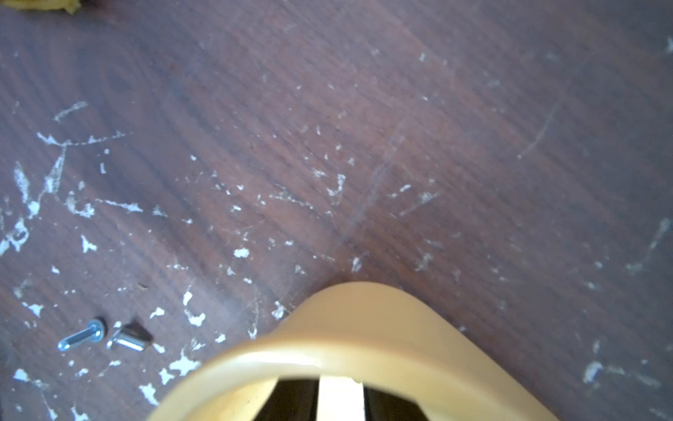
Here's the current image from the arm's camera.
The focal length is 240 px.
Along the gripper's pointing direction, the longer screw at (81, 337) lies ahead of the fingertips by 2 centimeters.
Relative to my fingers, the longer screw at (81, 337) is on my left.
